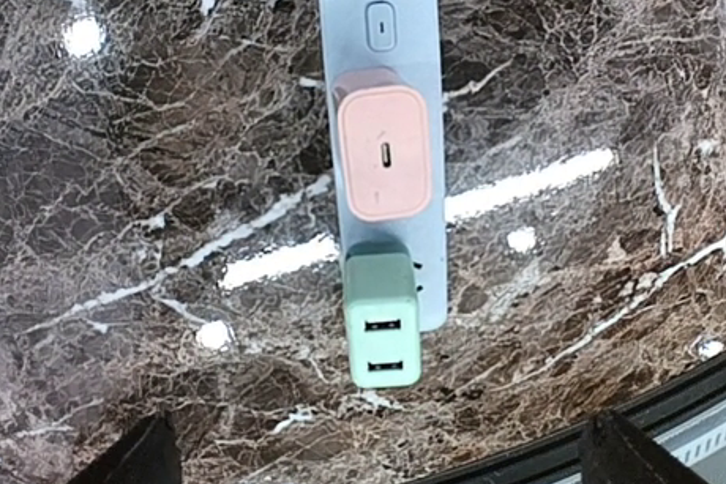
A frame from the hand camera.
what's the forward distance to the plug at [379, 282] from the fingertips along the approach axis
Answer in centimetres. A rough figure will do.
roughly 9 centimetres

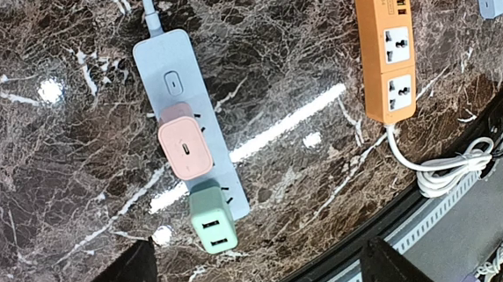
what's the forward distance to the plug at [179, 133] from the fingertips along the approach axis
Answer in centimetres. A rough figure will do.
roughly 10 centimetres

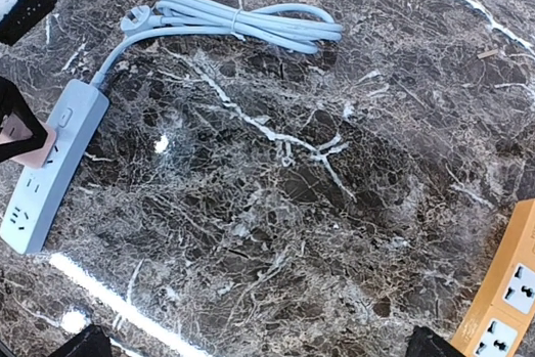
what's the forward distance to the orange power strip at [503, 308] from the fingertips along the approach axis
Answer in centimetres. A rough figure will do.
roughly 9 centimetres

